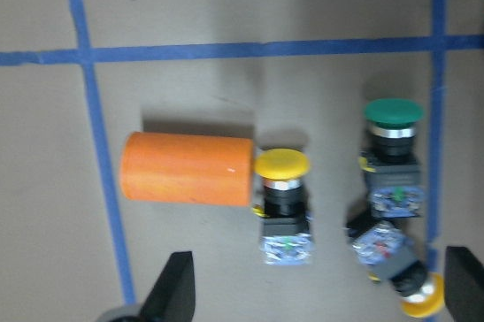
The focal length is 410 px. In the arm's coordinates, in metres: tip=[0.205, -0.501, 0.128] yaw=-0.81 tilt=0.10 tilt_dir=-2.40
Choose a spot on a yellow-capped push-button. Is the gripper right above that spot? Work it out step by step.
Yellow-capped push-button: at (280, 163)
Going straight down, the gripper lands at: (303, 157)
Error right in the picture ~ -0.016 m
Error up in the picture ~ -0.003 m
Picture right, in the arm's axes = (cos(yaw), sin(yaw)) = (cos(-0.81), sin(-0.81)) = (0.689, -0.724)
Picture up, in the arm's axes = (-sin(yaw), cos(yaw)) = (0.724, 0.689)
Move = error right * picture right + error up * picture up = -0.016 * (0.689, -0.724) + (-0.003) * (0.724, 0.689) = (-0.013, 0.010) m
New position = tip + move = (0.205, -0.501) + (-0.013, 0.010) = (0.192, -0.491) m
Distance to move = sqrt((-0.013)**2 + 0.010**2) = 0.016 m
Lined up (within 0.02 m)? 0.016 < 0.02, so yes
